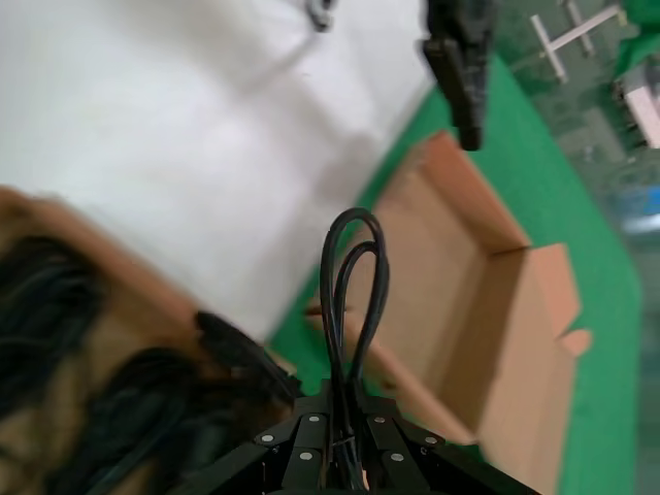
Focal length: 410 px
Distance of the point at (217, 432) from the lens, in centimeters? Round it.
25 centimeters

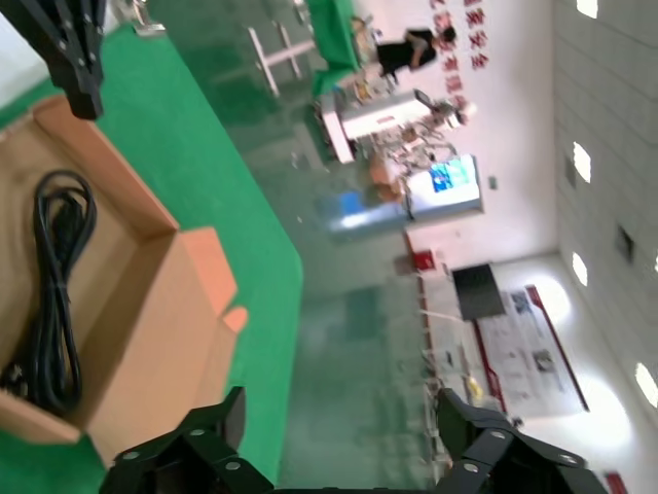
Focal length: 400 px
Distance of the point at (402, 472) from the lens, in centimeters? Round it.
351 centimeters

